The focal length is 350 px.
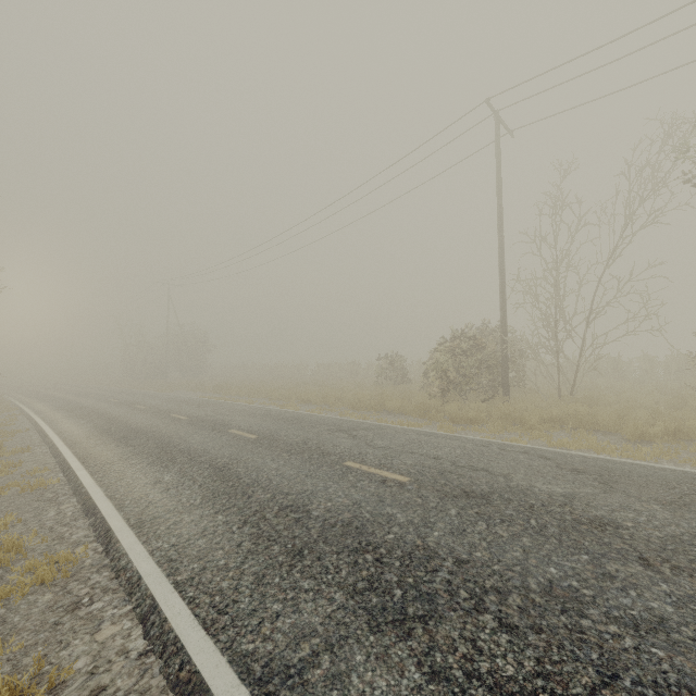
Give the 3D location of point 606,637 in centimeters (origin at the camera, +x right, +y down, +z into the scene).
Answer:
(190, 213, 256)

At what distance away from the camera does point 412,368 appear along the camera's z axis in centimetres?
2916

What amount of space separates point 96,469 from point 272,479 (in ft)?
14.4

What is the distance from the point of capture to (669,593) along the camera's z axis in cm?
295

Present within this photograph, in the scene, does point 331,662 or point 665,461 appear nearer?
point 331,662

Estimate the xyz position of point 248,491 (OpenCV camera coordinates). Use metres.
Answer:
(-1.64, 2.36, 5.74)

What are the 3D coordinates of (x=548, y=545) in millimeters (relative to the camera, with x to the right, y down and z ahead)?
(2151, 2116, 3730)

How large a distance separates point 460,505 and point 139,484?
5670 millimetres

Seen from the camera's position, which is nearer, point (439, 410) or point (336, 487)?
point (336, 487)

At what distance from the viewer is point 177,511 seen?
5.20m

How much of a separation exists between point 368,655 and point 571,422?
31.3ft

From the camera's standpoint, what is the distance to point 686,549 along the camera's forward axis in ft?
11.6

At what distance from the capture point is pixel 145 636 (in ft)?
10.1

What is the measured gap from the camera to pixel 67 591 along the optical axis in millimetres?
3801

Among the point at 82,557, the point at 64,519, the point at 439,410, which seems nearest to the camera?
the point at 82,557

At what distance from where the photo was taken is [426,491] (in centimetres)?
529

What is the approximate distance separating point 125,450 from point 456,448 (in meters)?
8.15

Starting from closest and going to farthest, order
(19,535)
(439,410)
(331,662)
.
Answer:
(331,662) < (19,535) < (439,410)

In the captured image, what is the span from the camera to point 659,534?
3.83m

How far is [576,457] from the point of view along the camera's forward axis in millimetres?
6797

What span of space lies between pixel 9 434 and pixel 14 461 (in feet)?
17.2

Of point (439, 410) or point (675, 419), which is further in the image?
point (439, 410)
